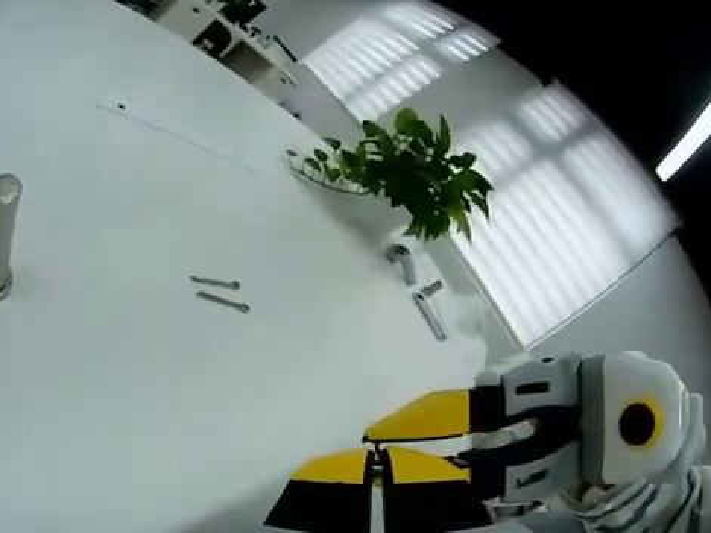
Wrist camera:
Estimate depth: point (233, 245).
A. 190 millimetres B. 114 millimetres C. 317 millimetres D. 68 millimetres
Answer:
C
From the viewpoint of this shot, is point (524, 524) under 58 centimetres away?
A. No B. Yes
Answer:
B
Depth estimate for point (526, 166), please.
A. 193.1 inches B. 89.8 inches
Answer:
B
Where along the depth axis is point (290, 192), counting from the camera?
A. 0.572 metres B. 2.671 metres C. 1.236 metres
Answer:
A
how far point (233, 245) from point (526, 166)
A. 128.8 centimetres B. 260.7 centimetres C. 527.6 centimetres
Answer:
B
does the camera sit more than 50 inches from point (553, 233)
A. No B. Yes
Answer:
B
